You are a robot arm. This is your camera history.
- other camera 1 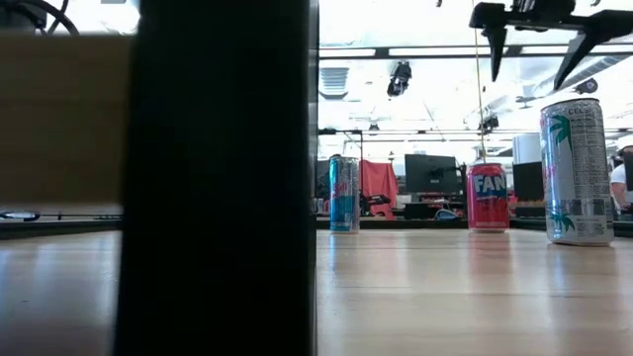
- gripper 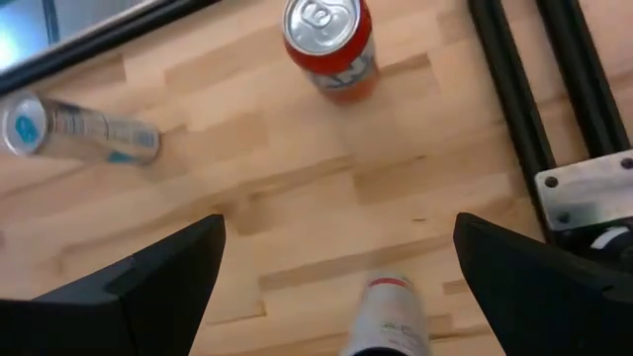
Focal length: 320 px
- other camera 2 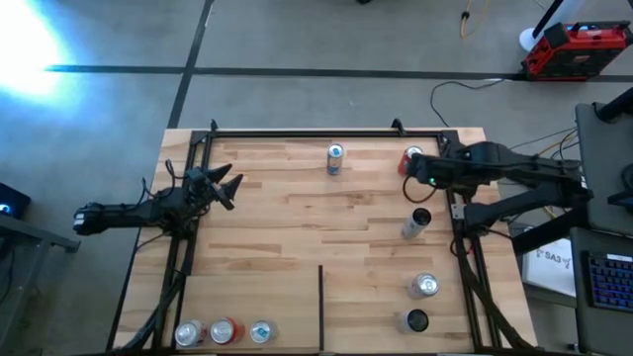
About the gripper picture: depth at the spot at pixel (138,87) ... 15.8 inches
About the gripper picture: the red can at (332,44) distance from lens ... 8.7 inches
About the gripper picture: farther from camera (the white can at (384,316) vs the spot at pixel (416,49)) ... The spot at pixel (416,49)
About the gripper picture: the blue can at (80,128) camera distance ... 11.3 inches
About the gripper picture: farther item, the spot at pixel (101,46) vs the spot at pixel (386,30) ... The spot at pixel (101,46)
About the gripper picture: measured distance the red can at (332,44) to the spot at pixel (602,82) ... 9.5 inches
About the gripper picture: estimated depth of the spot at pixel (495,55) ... 11.8 inches
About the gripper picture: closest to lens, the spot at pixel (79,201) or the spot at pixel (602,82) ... The spot at pixel (602,82)
